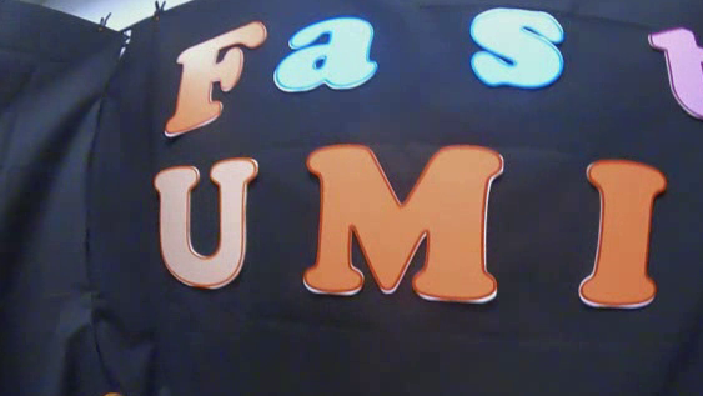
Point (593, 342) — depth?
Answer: Roughly 22.6 in.
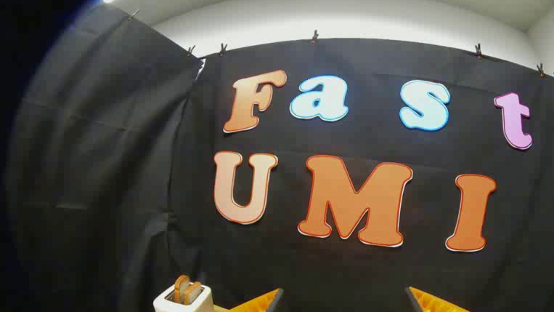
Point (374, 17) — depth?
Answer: Roughly 36.5 in.
